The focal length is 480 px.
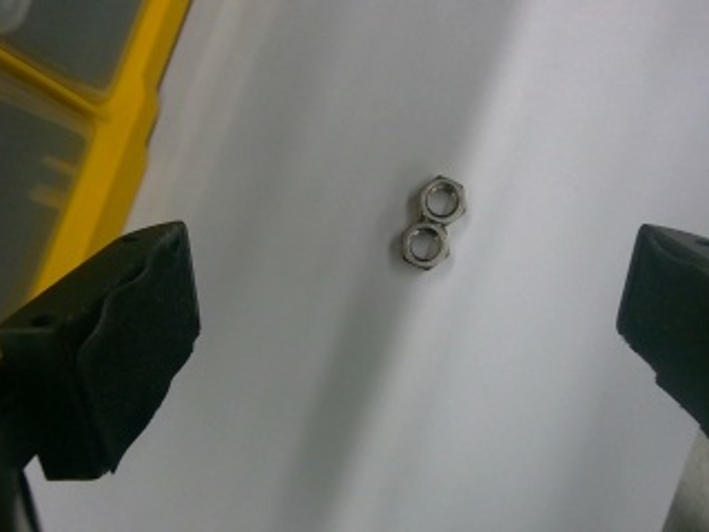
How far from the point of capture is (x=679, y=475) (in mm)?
213

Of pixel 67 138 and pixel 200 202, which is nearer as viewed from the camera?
pixel 67 138

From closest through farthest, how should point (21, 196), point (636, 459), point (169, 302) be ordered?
point (169, 302) → point (21, 196) → point (636, 459)

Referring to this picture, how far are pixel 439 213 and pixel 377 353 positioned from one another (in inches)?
2.80

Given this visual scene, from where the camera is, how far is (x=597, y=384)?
0.22 m

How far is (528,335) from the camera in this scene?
22.0 centimetres

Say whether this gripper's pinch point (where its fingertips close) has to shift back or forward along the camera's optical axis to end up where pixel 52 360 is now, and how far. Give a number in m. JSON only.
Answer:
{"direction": "back", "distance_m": 0.051}

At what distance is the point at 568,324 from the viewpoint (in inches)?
8.61

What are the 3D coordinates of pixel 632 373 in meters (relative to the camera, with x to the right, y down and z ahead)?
(0.129, 0.050, 0.216)

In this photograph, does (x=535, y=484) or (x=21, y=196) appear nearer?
(x=21, y=196)

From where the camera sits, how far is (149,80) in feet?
0.70

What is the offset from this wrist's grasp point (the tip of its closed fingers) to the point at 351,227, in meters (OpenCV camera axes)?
(-0.016, -0.025, 0.114)

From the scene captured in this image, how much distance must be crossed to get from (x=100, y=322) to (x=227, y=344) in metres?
0.17

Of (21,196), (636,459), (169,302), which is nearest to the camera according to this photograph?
(169,302)

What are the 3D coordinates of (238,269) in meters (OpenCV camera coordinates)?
(-0.055, 0.002, 0.229)

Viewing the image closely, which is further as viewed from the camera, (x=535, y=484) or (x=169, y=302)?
(x=535, y=484)

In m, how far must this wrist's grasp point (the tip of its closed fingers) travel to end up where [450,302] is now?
0.12

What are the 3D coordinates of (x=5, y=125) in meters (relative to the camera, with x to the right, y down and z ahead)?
(-0.116, -0.047, 0.162)

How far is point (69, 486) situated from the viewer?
9.03 inches

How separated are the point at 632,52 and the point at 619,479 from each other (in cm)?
20.0

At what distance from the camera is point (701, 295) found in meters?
0.07

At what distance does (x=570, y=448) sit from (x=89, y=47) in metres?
0.26

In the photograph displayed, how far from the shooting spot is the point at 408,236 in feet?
0.71

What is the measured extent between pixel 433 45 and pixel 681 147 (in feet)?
0.41

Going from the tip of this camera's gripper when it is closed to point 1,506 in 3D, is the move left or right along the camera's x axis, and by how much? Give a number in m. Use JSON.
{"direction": "left", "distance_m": 0.046}

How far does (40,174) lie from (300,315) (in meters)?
0.12

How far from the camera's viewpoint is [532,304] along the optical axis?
22.0cm
